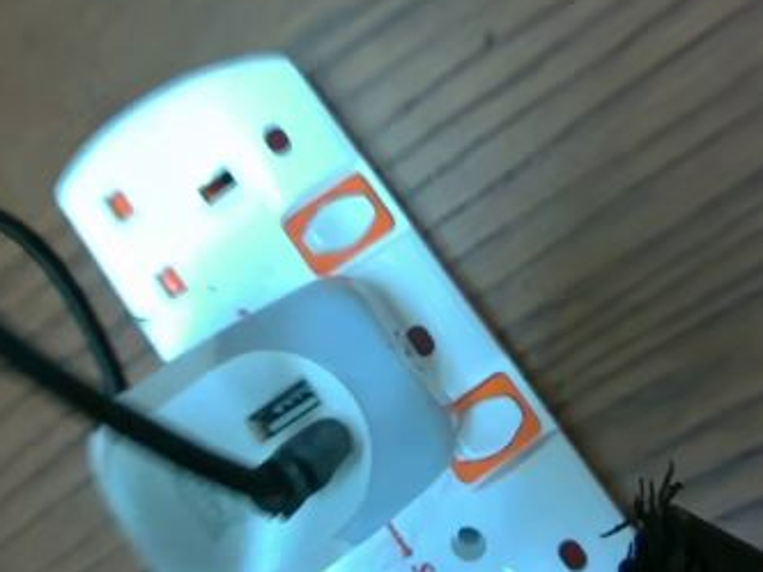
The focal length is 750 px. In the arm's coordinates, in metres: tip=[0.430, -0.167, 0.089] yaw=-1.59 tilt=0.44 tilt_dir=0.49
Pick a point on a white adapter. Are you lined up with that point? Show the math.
White adapter: at (233, 490)
Where the gripper would land: (293, 504)
Offset right in the image: about -0.007 m
Offset up in the image: about 0.005 m
Image right, in the arm's axes = (cos(yaw), sin(yaw)) = (cos(-1.59), sin(-1.59)) = (-0.019, -1.000)
Image up, in the arm's axes = (-sin(yaw), cos(yaw)) = (1.000, -0.019)
Move = offset right * image right + offset up * image up = -0.007 * (-0.019, -1.000) + 0.005 * (1.000, -0.019) = (0.005, 0.007) m
Goal = tip + move = (0.430, -0.167) + (0.005, 0.007) = (0.435, -0.160) m
Distance to move = sqrt(0.005^2 + 0.007^2) = 0.009 m
Lined up (within 0.02 m)? 0.009 < 0.02, so yes
